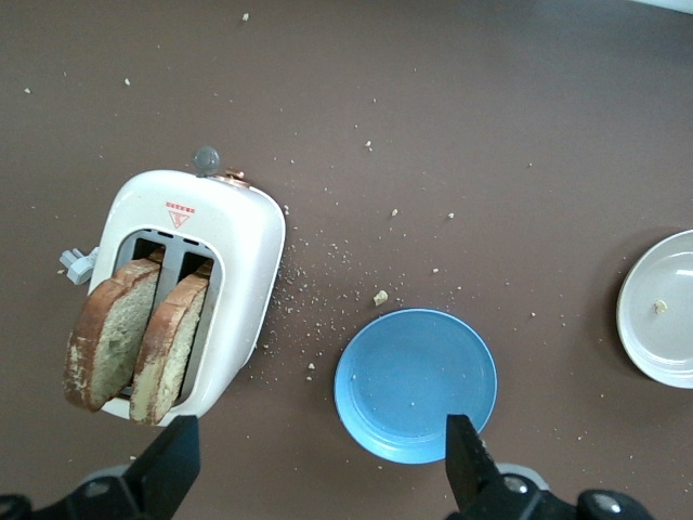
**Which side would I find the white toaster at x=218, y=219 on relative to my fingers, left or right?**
Easy: left.

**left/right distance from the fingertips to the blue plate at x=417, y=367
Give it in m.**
I'd say 0.09m right.

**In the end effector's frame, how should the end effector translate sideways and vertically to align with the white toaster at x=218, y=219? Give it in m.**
Go 0.10m left and 0.08m up.

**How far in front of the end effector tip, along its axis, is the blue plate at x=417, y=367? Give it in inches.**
Close to 14in.

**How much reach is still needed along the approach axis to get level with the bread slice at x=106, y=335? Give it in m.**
Roughly 0.13m.

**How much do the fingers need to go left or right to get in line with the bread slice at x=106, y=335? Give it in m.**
0.16m left.

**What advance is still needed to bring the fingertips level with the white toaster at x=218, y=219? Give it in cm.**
18cm along the approach axis.

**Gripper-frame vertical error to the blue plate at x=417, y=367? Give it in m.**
The gripper should go 0.10m down.

